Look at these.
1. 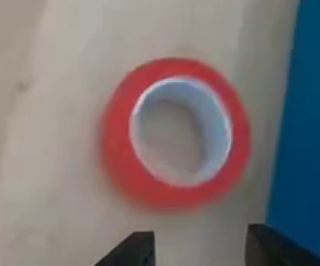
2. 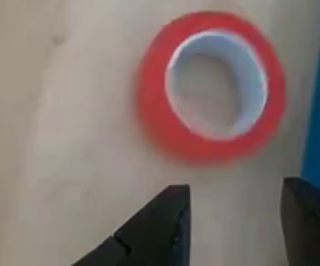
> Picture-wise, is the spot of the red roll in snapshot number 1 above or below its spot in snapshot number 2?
below
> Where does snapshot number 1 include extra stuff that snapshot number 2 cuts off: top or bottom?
top
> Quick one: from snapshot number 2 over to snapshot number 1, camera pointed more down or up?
up
